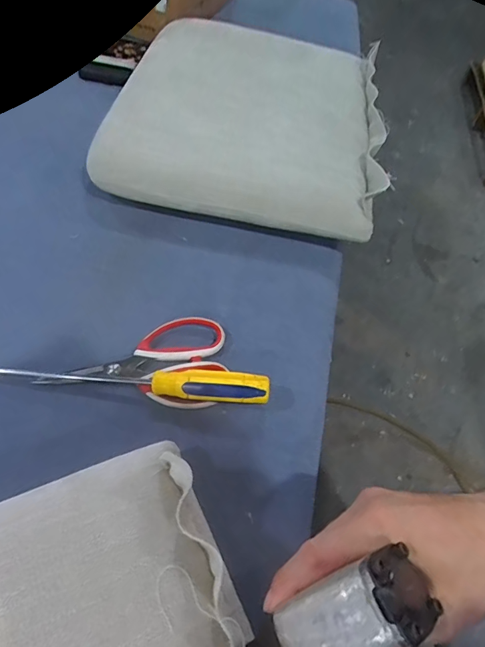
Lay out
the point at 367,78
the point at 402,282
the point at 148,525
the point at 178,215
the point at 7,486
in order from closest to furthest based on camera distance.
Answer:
the point at 148,525 < the point at 7,486 < the point at 178,215 < the point at 367,78 < the point at 402,282

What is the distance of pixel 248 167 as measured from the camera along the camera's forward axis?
50.1cm

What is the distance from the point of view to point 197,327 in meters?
0.46

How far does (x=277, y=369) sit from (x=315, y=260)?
162 millimetres

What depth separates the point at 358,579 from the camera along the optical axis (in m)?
0.23

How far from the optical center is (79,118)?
63.1 centimetres

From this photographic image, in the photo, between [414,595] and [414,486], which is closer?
[414,595]

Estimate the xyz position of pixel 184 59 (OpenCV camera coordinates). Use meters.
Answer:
(-0.084, -0.384, 0.599)

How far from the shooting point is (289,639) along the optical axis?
0.25m

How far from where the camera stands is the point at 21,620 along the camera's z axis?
25.8cm

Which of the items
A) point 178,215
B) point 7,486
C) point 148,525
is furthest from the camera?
point 178,215

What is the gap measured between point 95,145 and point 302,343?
36.7 centimetres

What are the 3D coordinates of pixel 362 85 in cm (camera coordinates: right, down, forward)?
(19.4, -38.5, 66.7)

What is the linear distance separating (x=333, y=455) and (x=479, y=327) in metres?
0.77

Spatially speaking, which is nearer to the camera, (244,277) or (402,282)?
(244,277)

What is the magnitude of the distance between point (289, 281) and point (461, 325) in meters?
1.19

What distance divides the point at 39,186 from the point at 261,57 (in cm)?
39.4

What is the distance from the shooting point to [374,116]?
24.41 inches

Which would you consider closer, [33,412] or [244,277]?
[33,412]

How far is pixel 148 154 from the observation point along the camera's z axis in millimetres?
521

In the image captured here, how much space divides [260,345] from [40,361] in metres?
0.23

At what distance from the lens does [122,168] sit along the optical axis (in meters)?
0.52

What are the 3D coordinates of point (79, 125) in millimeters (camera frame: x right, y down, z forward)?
(-242, -294, 614)
